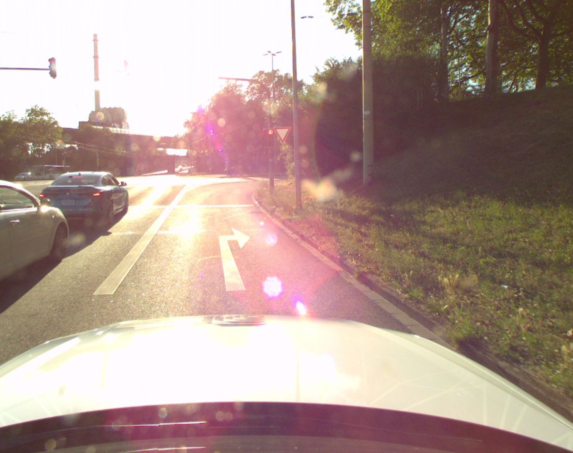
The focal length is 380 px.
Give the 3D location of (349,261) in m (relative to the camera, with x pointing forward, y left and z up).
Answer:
(5.97, -0.88, -0.48)

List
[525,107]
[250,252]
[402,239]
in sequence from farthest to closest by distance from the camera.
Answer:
1. [525,107]
2. [402,239]
3. [250,252]

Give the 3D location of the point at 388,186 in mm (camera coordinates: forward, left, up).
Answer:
(12572, -3079, 1283)

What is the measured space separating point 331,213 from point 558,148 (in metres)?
5.74

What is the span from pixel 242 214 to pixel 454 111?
13.6m

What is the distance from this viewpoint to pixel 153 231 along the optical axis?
8.91 meters

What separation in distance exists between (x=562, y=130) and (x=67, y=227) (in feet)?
41.5

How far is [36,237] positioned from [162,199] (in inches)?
491

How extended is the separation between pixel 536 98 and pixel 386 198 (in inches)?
333

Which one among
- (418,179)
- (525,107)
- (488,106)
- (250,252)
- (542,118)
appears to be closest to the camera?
(250,252)

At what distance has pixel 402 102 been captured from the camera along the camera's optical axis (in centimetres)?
1636

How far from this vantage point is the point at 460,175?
37.0 ft

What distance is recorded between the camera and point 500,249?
6.16 meters

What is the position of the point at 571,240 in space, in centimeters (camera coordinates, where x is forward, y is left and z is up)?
(590, -375, -13)

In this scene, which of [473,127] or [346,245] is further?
[473,127]

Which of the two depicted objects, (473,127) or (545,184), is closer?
(545,184)

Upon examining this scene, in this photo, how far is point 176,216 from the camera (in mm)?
11639

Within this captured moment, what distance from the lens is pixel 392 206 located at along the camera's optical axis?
10.2 metres

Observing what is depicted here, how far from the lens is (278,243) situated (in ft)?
25.3

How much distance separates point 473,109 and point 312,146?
7117 millimetres

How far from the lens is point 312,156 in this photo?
20.3 metres

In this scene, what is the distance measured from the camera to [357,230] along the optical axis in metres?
8.54

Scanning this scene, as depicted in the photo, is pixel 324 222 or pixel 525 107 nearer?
pixel 324 222
